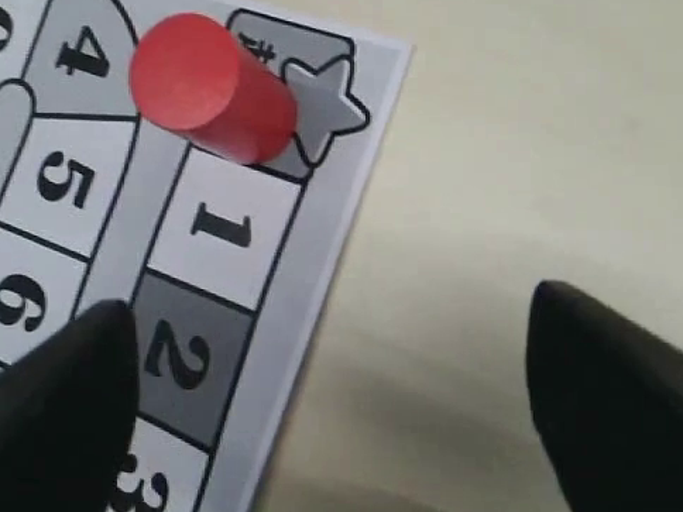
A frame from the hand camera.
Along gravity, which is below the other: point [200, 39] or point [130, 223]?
point [130, 223]
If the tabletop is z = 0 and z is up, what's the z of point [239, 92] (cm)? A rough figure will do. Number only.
5
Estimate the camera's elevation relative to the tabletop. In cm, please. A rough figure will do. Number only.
23
